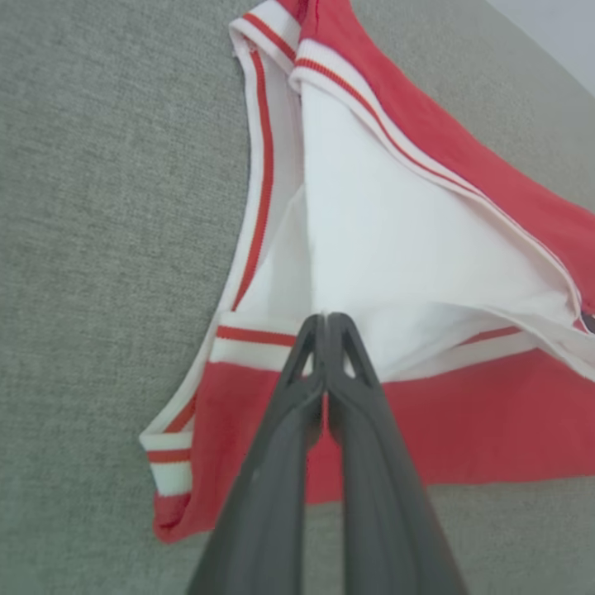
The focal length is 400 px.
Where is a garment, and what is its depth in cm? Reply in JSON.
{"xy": [583, 387], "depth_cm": 22.5}
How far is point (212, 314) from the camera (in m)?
0.13
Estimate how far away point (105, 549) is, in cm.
10.3
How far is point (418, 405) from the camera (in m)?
0.16
